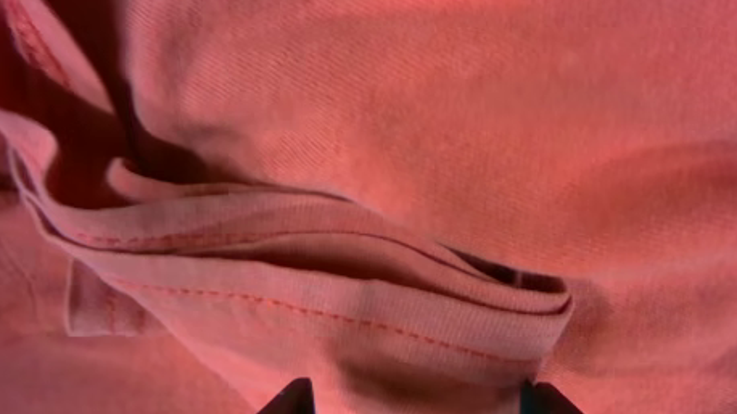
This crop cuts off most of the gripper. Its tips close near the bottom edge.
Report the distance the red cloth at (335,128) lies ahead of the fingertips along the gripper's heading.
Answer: 2.3 centimeters
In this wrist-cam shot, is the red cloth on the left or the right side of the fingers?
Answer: Left
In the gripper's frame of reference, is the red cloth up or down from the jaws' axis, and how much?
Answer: 4.5 centimeters up
